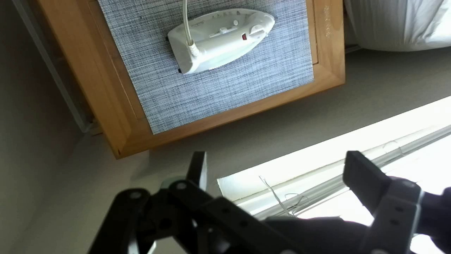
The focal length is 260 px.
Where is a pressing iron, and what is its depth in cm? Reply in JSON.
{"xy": [213, 39], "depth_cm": 48.9}
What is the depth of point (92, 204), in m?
0.605
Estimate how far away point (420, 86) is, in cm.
73.2
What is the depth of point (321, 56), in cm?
68.3
